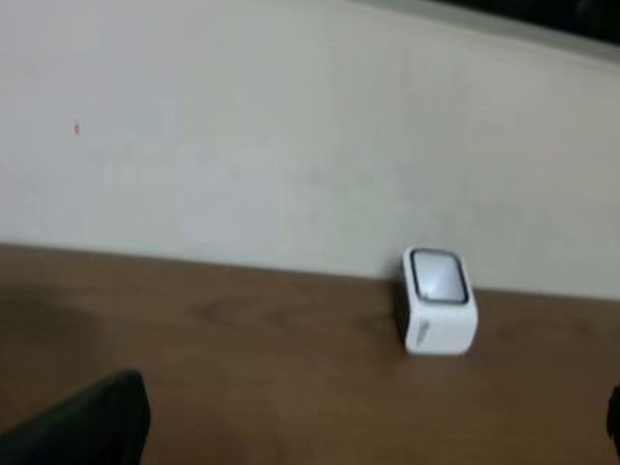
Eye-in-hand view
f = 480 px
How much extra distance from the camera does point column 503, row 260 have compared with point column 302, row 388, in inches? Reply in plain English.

Depth difference is 7.2 inches.

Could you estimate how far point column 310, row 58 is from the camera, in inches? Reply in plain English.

Roughly 21.7 inches from the viewpoint.

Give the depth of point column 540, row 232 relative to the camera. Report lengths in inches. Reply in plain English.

Close to 26.8 inches.

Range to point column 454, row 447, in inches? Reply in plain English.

Roughly 18.9 inches.

